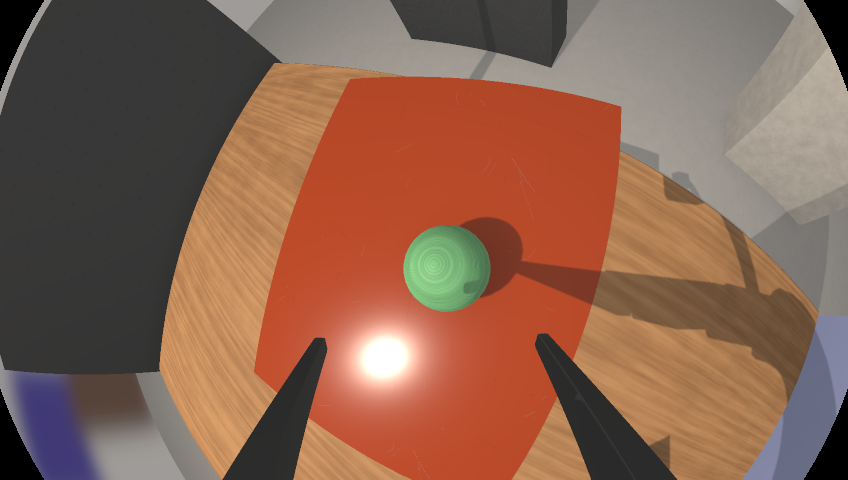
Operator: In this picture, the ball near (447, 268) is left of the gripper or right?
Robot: right
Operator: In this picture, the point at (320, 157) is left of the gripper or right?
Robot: left
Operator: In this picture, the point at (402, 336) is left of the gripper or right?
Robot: left
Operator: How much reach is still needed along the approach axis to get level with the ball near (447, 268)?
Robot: about 7 centimetres
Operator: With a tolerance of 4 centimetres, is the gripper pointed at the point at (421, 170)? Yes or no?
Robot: no
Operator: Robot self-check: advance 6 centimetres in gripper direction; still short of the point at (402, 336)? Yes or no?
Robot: yes
